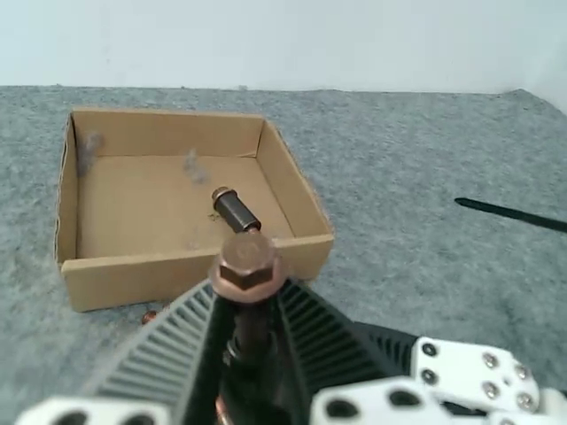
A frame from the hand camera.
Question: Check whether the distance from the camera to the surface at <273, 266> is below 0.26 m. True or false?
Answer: true

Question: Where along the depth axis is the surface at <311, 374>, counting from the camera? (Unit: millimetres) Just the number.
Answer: 81

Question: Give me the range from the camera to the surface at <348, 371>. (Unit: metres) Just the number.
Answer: 0.081

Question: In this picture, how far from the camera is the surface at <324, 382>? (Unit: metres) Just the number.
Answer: 0.078

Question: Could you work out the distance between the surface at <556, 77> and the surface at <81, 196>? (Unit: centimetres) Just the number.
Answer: 71.6

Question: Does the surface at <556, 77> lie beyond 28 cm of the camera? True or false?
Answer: true

